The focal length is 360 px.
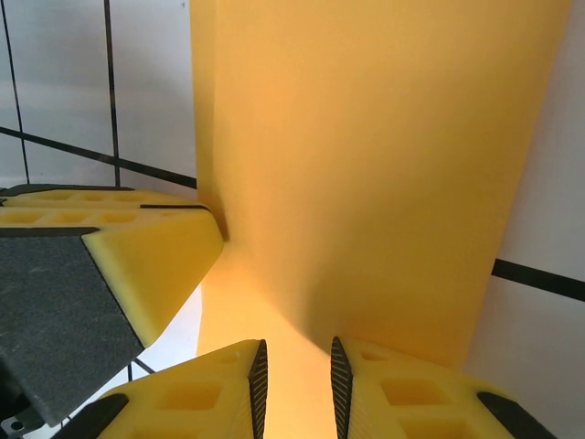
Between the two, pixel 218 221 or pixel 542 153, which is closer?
pixel 542 153

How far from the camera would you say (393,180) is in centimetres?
8.5

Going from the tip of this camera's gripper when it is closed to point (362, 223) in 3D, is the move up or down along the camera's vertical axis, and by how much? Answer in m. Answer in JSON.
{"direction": "up", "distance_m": 0.034}

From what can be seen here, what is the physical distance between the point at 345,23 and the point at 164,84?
73mm

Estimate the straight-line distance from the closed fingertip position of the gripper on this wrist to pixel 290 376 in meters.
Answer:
0.032

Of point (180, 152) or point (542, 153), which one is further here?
point (180, 152)

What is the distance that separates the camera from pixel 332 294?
10.2 centimetres

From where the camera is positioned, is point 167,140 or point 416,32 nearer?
point 416,32

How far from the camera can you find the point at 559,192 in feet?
0.226

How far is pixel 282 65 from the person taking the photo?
3.79 inches

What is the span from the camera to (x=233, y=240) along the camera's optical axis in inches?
4.85

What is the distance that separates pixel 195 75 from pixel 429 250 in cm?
9.1

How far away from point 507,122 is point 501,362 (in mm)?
53

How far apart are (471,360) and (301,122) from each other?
73 millimetres

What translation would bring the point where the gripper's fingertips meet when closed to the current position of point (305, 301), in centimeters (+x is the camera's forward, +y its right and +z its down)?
(1.6, 0.2, -1.1)

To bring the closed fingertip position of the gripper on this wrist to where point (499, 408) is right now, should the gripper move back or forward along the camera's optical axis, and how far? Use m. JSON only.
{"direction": "back", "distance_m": 0.035}

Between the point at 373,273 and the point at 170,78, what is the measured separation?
0.096m

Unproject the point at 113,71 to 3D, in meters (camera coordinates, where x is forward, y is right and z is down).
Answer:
(0.144, -0.072, -0.061)

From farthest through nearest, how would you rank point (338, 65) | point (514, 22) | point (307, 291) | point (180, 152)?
point (180, 152) → point (307, 291) → point (338, 65) → point (514, 22)

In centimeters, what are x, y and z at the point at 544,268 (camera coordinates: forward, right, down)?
(7.3, 5.1, 0.9)

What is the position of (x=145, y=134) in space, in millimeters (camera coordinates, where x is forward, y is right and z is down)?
(140, -57, -34)

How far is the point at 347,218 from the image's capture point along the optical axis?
94 mm

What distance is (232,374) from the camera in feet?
0.231

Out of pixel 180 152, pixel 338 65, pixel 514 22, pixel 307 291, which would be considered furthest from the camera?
pixel 180 152

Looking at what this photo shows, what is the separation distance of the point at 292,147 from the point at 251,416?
0.222 feet

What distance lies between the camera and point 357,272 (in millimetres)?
96

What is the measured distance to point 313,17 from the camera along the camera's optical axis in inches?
3.47
